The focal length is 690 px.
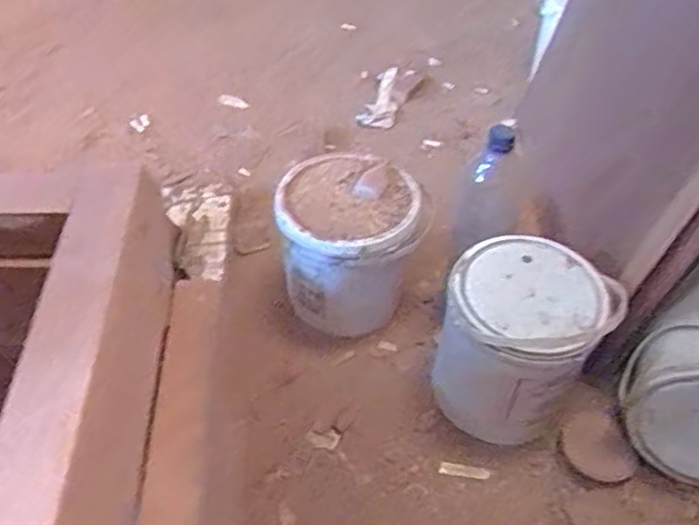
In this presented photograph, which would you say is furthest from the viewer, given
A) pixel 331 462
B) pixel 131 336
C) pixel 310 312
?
pixel 310 312

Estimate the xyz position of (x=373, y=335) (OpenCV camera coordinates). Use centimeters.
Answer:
(3.5, 10.6, 101.3)

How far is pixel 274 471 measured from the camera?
864 millimetres

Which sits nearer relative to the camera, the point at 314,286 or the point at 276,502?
the point at 276,502

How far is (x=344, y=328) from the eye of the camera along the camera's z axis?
1000 mm

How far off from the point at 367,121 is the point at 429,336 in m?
0.585

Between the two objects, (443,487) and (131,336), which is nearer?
(131,336)

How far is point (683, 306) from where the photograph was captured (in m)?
0.868

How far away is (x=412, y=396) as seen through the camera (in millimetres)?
948

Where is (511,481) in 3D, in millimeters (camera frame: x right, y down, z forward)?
(202, 273, 865)

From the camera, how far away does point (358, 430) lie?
35.84 inches

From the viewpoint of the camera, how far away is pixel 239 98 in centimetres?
150.2

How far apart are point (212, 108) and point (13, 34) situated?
0.658 m

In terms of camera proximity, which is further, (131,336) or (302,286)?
(302,286)

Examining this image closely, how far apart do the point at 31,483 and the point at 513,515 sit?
67.2 centimetres

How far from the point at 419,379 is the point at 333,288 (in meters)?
0.178

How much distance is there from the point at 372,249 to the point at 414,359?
0.688 feet

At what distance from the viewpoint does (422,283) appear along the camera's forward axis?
1165mm

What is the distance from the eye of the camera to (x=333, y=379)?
0.975 metres

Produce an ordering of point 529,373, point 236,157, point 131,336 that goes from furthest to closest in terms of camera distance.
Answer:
point 236,157 → point 529,373 → point 131,336

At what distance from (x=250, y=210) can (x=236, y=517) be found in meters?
0.548

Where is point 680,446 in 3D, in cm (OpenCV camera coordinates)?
(39.5, 22.0, 82.8)

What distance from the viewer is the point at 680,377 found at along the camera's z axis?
767 mm
